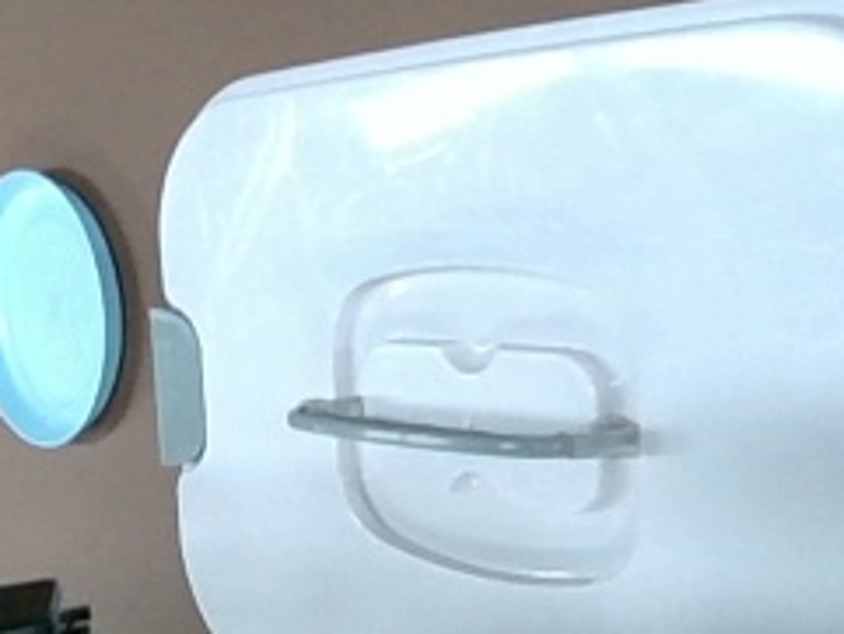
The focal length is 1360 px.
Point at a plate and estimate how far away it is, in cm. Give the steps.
Pixel: (43, 309)
Opposite edges: (43, 176), (43, 446)
Apparent span = 446 − 176 = 270 px
Actual span ≈ 18.2 cm
Distance from the camera = focal length × actual span / apparent span = 1360 × 18.2 / 270 = 91.7 cm
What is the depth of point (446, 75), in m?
0.43
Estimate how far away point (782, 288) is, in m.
0.34
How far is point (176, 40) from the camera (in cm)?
78.2
